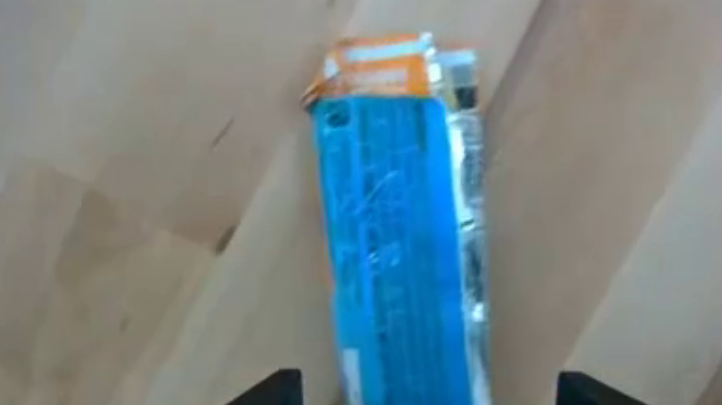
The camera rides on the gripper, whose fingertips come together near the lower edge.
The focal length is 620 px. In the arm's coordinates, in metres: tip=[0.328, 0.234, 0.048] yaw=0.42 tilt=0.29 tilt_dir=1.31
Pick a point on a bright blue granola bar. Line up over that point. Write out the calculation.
Bright blue granola bar: at (408, 352)
Spot straight below the gripper: (411, 374)
Error right in the image ≈ 0.000 m
Error up in the image ≈ 0.004 m
Image right, in the arm's axes = (cos(yaw), sin(yaw)) = (cos(0.42), sin(0.42)) = (0.913, 0.408)
Image up, in the arm's axes = (-sin(yaw), cos(yaw)) = (-0.408, 0.913)
Move = error right × image right + error up × image up = 0.000 × (0.913, 0.408) + 0.004 × (-0.408, 0.913) = (-0.002, 0.004) m
Goal = tip + move = (0.328, 0.234) + (-0.002, 0.004) = (0.326, 0.238) m
Distance to move = √((-0.002)² + 0.004²) = 0.004 m
Already lined up (within 0.02 m)? 0.004 < 0.02, so yes
